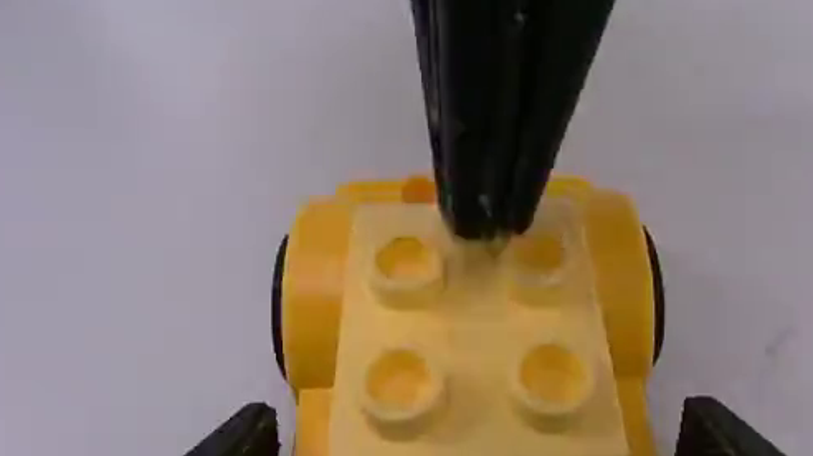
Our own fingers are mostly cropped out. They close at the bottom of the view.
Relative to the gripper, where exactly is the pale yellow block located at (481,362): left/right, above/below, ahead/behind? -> Left: 0.1 cm, up: 2.2 cm and back: 1.0 cm
